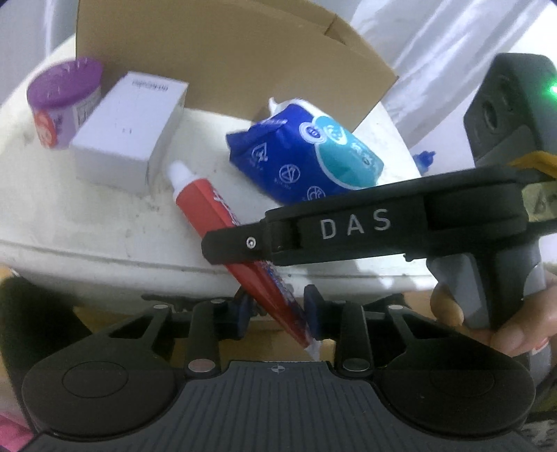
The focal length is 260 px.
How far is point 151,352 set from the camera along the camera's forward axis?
6.2cm

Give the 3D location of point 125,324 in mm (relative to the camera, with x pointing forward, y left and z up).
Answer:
(77, 56, -33)

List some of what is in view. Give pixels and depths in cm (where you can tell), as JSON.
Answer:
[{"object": "white carton", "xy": [128, 128], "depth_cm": 13.5}, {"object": "table", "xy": [52, 216]}]

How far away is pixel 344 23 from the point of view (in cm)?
27.7

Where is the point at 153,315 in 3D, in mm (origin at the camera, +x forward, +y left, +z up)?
(85, 48, -31)

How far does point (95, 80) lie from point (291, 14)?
0.939 ft

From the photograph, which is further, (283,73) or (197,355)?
(283,73)

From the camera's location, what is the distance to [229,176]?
200mm

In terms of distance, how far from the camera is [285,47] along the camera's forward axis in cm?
16.5

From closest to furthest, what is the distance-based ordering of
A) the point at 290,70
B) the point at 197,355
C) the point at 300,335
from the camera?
the point at 197,355
the point at 300,335
the point at 290,70

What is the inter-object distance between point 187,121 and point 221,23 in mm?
90

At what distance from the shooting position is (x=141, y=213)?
6.05 inches

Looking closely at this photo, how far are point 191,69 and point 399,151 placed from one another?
0.999 ft

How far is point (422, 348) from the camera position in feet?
0.206

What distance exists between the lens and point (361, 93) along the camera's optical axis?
20.5cm

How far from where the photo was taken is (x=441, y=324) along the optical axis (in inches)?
3.04

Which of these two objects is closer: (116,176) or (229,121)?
(116,176)

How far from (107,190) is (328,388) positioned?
0.569 feet
